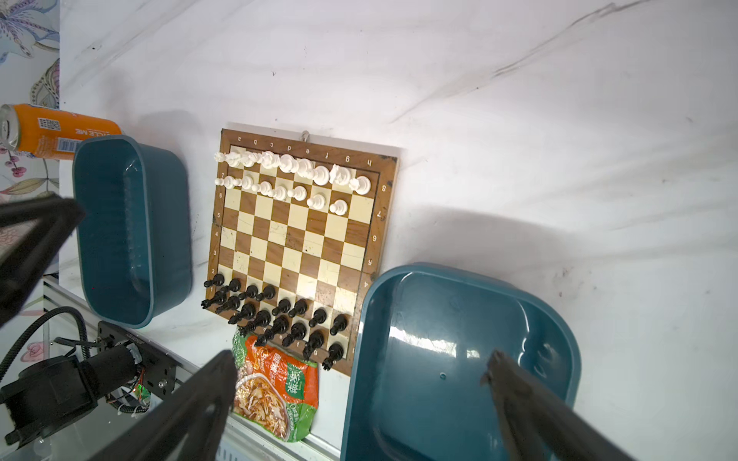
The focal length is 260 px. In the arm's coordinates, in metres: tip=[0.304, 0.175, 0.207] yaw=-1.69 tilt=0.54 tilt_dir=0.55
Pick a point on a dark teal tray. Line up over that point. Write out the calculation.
Dark teal tray: at (439, 314)
Where the gripper would land: (411, 274)
Error right in the picture ≈ 0.021 m
Error up in the picture ≈ -0.054 m
Picture right, in the arm's axes = (cos(yaw), sin(yaw)) = (cos(-1.69), sin(-1.69)) = (-0.119, -0.993)
Picture up, in the arm's axes = (-sin(yaw), cos(yaw)) = (0.993, -0.119)
Move = error right × picture right + error up × picture up = 0.021 × (-0.119, -0.993) + (-0.054) × (0.993, -0.119) = (-0.056, -0.014) m
New position = tip + move = (0.304, 0.175) + (-0.056, -0.014) = (0.248, 0.161) m
Length of the move = √((-0.056)² + (-0.014)²) = 0.058 m
Lined up before the move (within 0.02 m)? 0.058 ≥ 0.02, so no
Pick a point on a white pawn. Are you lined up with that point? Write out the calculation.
White pawn: at (339, 207)
Where the gripper would land: (411, 274)
Error right in the picture ≈ -0.086 m
Error up in the picture ≈ 0.051 m
Picture right, in the arm's axes = (cos(yaw), sin(yaw)) = (cos(-1.69), sin(-1.69)) = (-0.119, -0.993)
Picture up, in the arm's axes = (-sin(yaw), cos(yaw)) = (0.993, -0.119)
Move = error right × picture right + error up × picture up = -0.086 × (-0.119, -0.993) + 0.051 × (0.993, -0.119) = (0.061, 0.079) m
New position = tip + move = (0.304, 0.175) + (0.061, 0.079) = (0.365, 0.254) m
Length of the move = √(0.061² + 0.079²) = 0.100 m
Lined up (within 0.02 m)? 0.100 ≥ 0.02, so no
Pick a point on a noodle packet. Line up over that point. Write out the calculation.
Noodle packet: at (275, 399)
Where the gripper would land: (411, 274)
Error right in the picture ≈ -0.191 m
Error up in the picture ≈ -0.193 m
Picture right, in the arm's axes = (cos(yaw), sin(yaw)) = (cos(-1.69), sin(-1.69)) = (-0.119, -0.993)
Picture up, in the arm's axes = (-sin(yaw), cos(yaw)) = (0.993, -0.119)
Move = error right × picture right + error up × picture up = -0.191 × (-0.119, -0.993) + (-0.193) × (0.993, -0.119) = (-0.169, 0.213) m
New position = tip + move = (0.304, 0.175) + (-0.169, 0.213) = (0.135, 0.388) m
Length of the move = √((-0.169)² + 0.213²) = 0.272 m
Lined up before the move (within 0.02 m)? 0.272 ≥ 0.02, so no
